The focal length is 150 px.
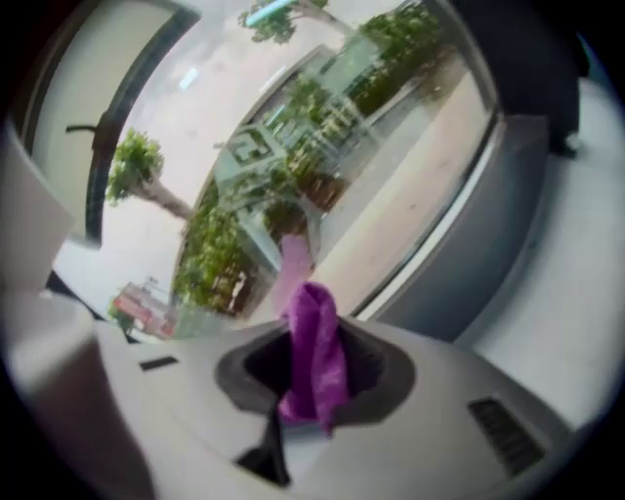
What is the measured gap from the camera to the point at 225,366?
4.4 centimetres

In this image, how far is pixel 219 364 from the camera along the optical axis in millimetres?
44

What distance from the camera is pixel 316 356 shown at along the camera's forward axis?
0.084 metres

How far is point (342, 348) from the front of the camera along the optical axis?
0.294 feet

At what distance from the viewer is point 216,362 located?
0.044 m

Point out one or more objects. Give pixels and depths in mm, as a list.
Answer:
- cloth (314, 362): 82 mm
